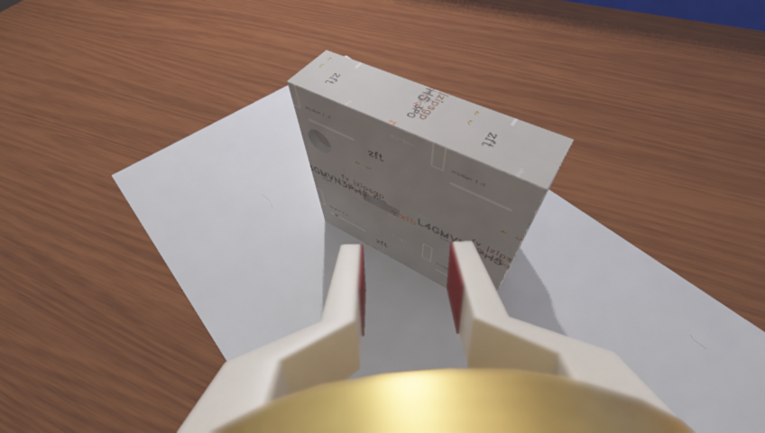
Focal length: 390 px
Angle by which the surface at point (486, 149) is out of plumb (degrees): 90
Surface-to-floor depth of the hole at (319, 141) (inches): 0.3
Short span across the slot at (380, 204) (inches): 0.4
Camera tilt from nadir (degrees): 36
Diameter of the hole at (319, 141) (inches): 0.8
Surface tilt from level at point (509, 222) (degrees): 90
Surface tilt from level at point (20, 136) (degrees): 0
